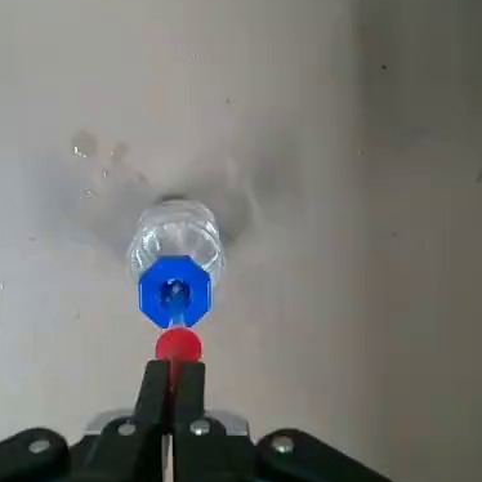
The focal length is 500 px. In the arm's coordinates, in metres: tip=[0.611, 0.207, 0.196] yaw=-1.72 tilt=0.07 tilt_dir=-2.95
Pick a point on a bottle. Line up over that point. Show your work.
Bottle: at (175, 250)
Spot straight below the gripper: (183, 291)
Offset right in the image ≈ -0.005 m
Offset up in the image ≈ 0.013 m
Image right, in the arm's axes = (cos(yaw), sin(yaw)) = (cos(-1.72), sin(-1.72)) = (-0.149, -0.989)
Image up, in the arm's axes = (-sin(yaw), cos(yaw)) = (0.989, -0.149)
Move = offset right × image right + offset up × image up = -0.005 × (-0.149, -0.989) + 0.013 × (0.989, -0.149) = (0.014, 0.003) m
Target = tip + move = (0.611, 0.207) + (0.014, 0.003) = (0.625, 0.210) m
Distance to move = √(0.014² + 0.003²) = 0.014 m
Lined up before moving (within 0.02 m)? 0.014 < 0.02, so yes
